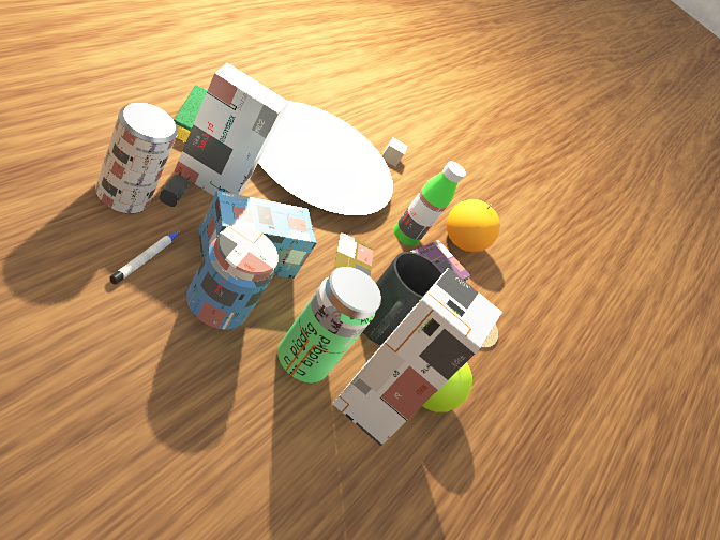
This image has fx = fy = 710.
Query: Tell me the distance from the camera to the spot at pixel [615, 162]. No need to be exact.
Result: Roughly 67 inches.
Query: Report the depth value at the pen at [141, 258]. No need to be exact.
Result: Roughly 31 inches.
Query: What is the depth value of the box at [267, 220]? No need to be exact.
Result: Roughly 33 inches.
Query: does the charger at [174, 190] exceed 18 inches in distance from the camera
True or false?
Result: True.
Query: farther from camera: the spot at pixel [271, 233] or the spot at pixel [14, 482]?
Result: The spot at pixel [271, 233].
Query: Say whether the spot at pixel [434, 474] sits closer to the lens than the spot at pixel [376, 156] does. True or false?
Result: True.
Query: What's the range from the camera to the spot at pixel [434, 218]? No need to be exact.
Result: Roughly 41 inches.
